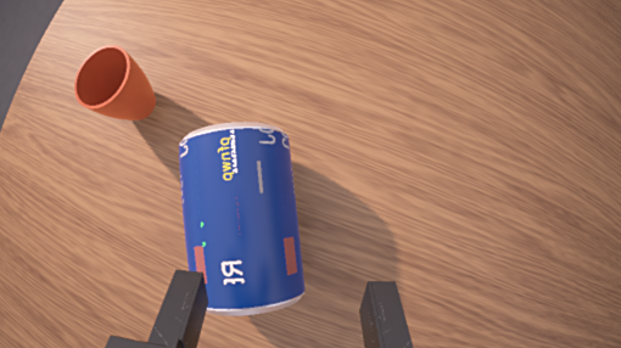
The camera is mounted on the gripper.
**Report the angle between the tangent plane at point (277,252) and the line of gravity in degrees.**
About 48°

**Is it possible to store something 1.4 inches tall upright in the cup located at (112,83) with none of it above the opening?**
Yes

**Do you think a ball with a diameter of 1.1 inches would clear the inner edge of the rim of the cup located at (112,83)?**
Yes

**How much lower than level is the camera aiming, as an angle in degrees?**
About 82°

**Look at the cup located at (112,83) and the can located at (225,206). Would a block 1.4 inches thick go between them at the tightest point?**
Yes

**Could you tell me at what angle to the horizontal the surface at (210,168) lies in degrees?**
About 11°

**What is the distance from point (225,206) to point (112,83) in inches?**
About 6.5 inches

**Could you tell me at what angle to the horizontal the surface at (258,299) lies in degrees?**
About 20°

